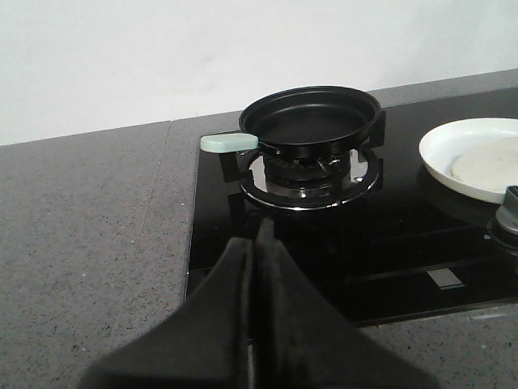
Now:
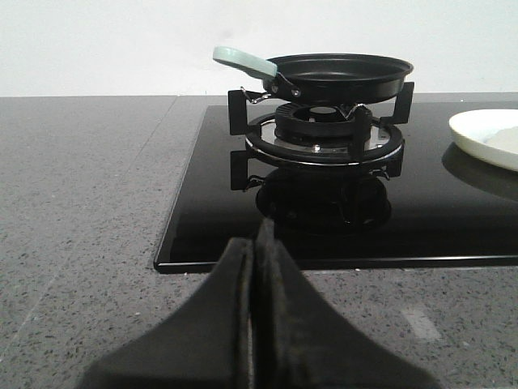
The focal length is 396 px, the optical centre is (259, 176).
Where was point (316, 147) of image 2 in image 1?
[302, 189]
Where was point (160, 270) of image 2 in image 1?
hidden
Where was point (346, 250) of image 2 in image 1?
hidden
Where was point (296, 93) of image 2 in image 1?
[278, 152]
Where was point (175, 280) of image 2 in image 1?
hidden
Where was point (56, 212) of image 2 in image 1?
[91, 295]
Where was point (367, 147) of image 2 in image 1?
[346, 185]
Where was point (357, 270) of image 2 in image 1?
hidden
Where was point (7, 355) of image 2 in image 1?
out of view
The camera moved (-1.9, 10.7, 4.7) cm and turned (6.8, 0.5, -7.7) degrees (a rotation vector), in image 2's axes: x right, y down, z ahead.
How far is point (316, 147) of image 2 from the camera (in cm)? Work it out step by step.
Match in image 1: (302, 189)
Lens distortion: small
Corrected for the turn = (302, 189) rotated by (-6.8, -0.5, 7.7) degrees = (294, 242)
Parallax in y = 242 - 147 = 95 px
Pixels from centre = 242 - 176 = 66 px
Depth = (focal length * move down - pixels from centre * move ahead) / parallax = (396 * 10.7 - 66 * 4.7) / 95 = (4237.2 - 310.2) / 95 = 3927 / 95 = 41.3 cm
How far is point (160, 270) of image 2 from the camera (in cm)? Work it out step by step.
Match in image 1: hidden, so can't triangulate
Estimated depth: about 25.0 cm
